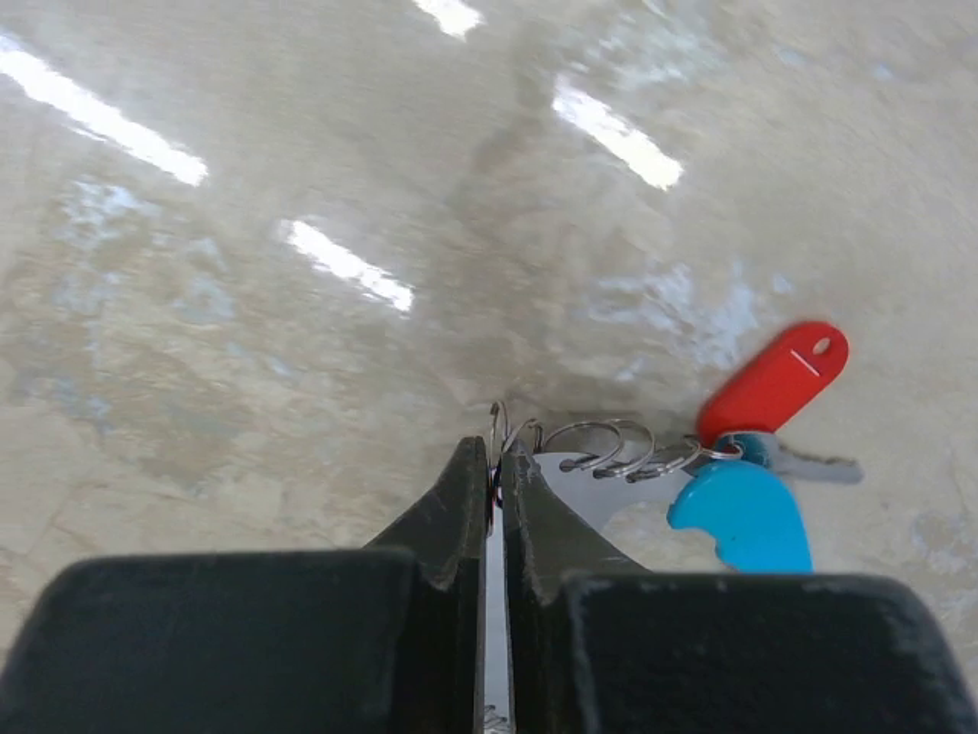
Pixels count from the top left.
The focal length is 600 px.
<question>how long is the red-tagged key
A. 0.9 inches
B. 0.4 inches
C. 1.9 inches</question>
<answer>C. 1.9 inches</answer>
<question>Need depth of the red-tagged key from the camera.
A. 6.6 inches
B. 12.2 inches
C. 3.5 inches</question>
<answer>A. 6.6 inches</answer>
